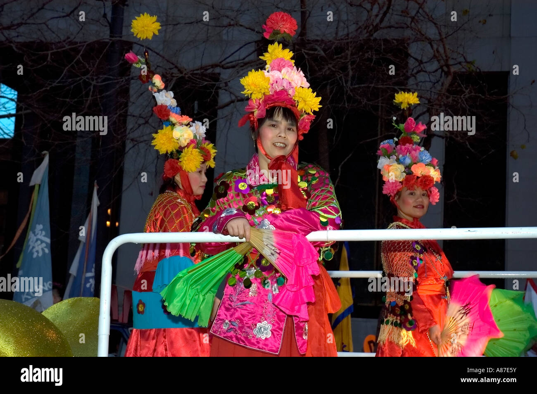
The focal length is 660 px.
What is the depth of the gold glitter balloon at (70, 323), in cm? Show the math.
Edge pixels: (73, 297), (73, 356)
Physical size ≈ 31.0 cm
Apparent size = 356 − 297 = 59 px
Depth = focal length × physical size ÷ apparent size = 660 × 31.0 ÷ 59 = 346.8 cm
